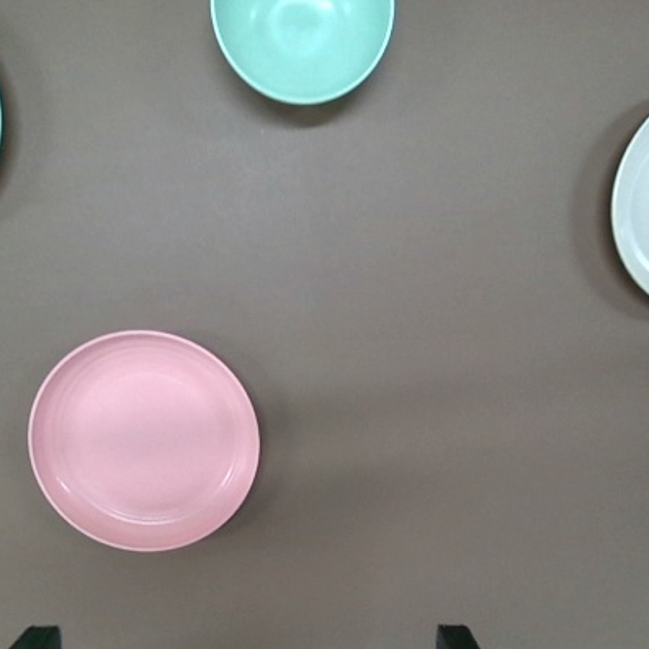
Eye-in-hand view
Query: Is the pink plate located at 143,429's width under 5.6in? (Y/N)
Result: N
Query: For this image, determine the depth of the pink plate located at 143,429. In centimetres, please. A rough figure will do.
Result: Depth: 57cm.
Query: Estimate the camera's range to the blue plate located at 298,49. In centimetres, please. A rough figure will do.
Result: 50cm.
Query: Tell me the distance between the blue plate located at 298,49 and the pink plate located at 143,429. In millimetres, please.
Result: Straight line: 341mm.
